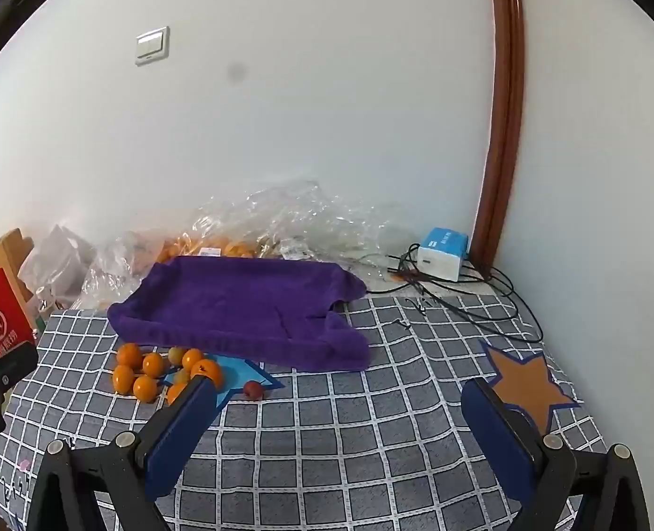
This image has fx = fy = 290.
How far away from the viewer does the small red fruit at pixel (254, 389) sit?
Options: 0.21 m | 0.31 m
0.31 m
please estimate depth for the point at (462, 239)
Options: 0.28 m | 0.41 m | 0.59 m
0.59 m
The point at (488, 429): less than 0.06 m from camera?
Options: Yes | No
No
The point at (356, 232) — depth?
Options: 0.60 m | 0.15 m | 0.30 m
0.60 m
Depth of the point at (354, 281) from the viewer?
Options: 0.23 m | 0.50 m
0.50 m
ok so the point at (249, 173) and the point at (196, 501), which one is further away from the camera in this shot
Options: the point at (249, 173) | the point at (196, 501)
the point at (249, 173)
Checking: how far is the point at (508, 152) from my camera right now?
Options: 0.34 m | 0.22 m | 0.53 m
0.53 m
